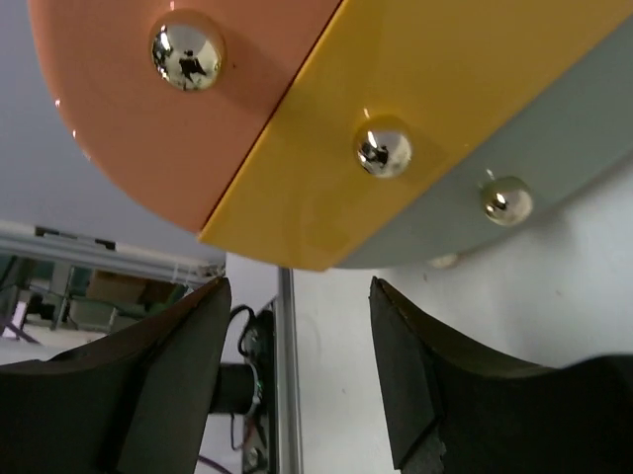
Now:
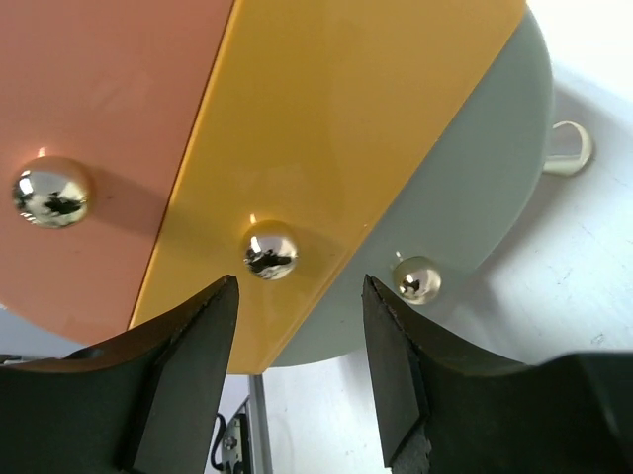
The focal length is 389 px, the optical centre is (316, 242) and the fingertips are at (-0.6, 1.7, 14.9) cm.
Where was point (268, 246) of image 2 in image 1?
[383, 142]
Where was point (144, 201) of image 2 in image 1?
[268, 76]
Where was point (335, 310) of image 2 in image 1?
[414, 221]
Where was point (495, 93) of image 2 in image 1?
out of view
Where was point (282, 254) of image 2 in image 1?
[398, 151]
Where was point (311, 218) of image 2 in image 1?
[426, 122]
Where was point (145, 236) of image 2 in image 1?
[258, 115]
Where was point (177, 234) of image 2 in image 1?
[291, 117]
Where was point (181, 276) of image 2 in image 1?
[281, 164]
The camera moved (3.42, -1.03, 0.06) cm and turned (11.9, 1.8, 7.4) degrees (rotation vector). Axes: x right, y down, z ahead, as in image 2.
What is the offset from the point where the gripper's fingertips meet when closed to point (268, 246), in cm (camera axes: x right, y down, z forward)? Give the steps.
Same point in image 1: (383, 142)
Lens distortion: small
Corrected for the turn = (383, 142) rotated by (-11.9, -1.8, -7.4) degrees = (361, 218)
Shift in x = 361 − 268 = 93 px
Pixels from centre = 361 − 316 = 45 px
Depth = (focal length × move right − pixels from centre × move ahead) / shift = (389 × 3.42 − 45 × 0.06) / 93 = (1330.38 − 2.7) / 93 = 1327.68 / 93 = 14.3 cm
Right of the camera = (x − centre x) × depth / focal length = (268 − 316) × 14.3 / 389 = -1.8 cm
Down from the camera = (y − centre y) × depth / focal length = (246 − 242) × 14.3 / 389 = 0.1 cm
From the fingertips = (right, down, depth) − fingertips = (-1.8, 0.1, 14.3) − (-0.6, 1.7, 14.9) = (-1.2, -1.6, -0.6) cm
If I closed now, would that point be between the fingertips? maybe
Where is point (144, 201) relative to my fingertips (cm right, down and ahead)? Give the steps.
Same point in image 1: (268, 76)
Lens distortion: small
Corrected for the turn = (268, 76) rotated by (-11.9, -1.8, -7.4) degrees = (244, 172)
Shift in x = 244 − 144 = 100 px
Pixels from centre = 244 − 316 = -72 px
Depth = (focal length × move right − pixels from centre × move ahead) / shift = (389 × 3.42 − (-72) × 0.06) / 100 = (1330.38 − (-4.32)) / 100 = 1334.7 / 100 = 13.3 cm
Right of the camera = (x − centre x) × depth / focal length = (144 − 316) × 13.3 / 389 = -5.9 cm
Down from the camera = (y − centre y) × depth / focal length = (201 − 242) × 13.3 / 389 = -1.4 cm
From the fingertips = (right, down, depth) − fingertips = (-5.9, -1.4, 13.3) − (-0.6, 1.7, 14.9) = (-5.3, -3.1, -1.6) cm
If I closed now, would that point be between the fingertips? no
